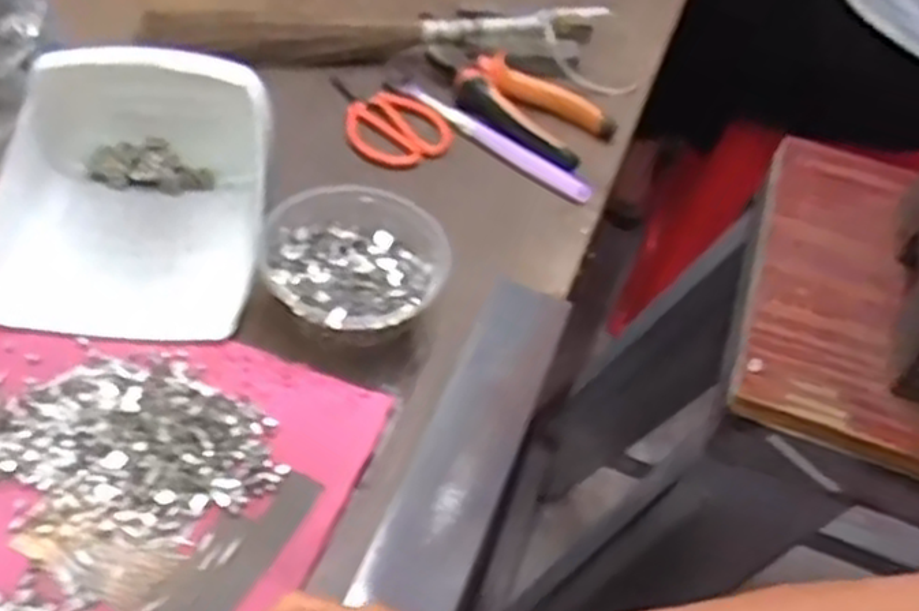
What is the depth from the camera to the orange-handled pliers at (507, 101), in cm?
70.6
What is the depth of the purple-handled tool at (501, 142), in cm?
68.4
